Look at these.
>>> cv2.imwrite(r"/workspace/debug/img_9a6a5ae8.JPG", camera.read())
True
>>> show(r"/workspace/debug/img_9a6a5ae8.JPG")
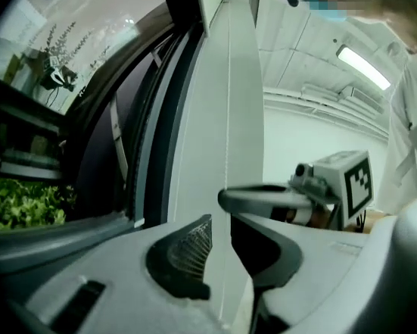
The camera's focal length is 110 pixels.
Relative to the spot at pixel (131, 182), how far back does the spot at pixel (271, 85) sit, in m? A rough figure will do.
1.3

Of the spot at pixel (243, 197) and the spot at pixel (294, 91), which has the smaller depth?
spot at pixel (243, 197)

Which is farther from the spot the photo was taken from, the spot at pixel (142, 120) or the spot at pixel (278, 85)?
spot at pixel (278, 85)

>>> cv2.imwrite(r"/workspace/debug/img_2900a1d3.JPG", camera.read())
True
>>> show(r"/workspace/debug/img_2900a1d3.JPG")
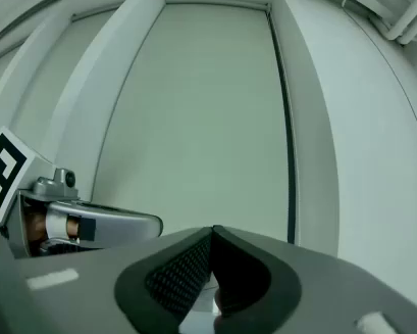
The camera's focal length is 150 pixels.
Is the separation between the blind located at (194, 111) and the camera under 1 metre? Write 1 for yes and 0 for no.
1

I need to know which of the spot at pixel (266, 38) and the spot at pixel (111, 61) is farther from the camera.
spot at pixel (266, 38)

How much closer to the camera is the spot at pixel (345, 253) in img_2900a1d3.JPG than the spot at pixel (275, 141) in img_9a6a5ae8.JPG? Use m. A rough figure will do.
1.4

